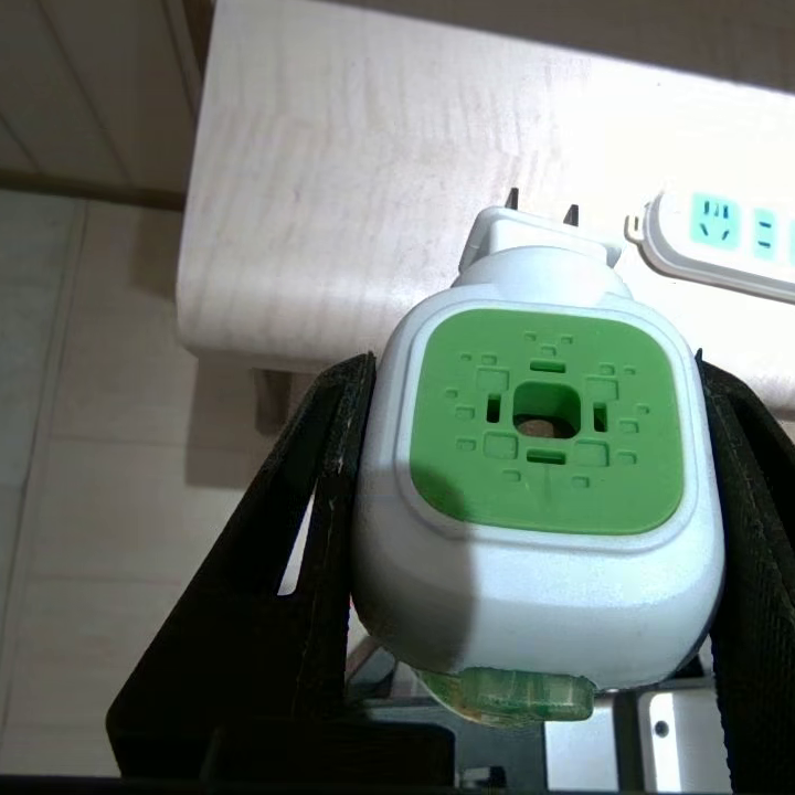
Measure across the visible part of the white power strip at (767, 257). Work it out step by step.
Real size ≈ 5.7 cm
Opposite edges: (759, 294), (781, 201)
Size in the image = sqrt((781 - 759)^2 + (294 - 201)^2) = 96 px
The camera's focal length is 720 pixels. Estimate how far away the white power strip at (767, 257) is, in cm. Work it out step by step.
Depth = focal length * real size / size in the image = 720 * 5.7 / 96 = 42.8 cm
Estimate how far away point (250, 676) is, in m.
0.075
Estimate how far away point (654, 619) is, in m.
0.088
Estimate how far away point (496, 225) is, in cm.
14.1
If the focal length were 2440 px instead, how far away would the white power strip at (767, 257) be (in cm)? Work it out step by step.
Depth = focal length * real size / size in the image = 2440 * 5.7 / 96 = 144.9 cm
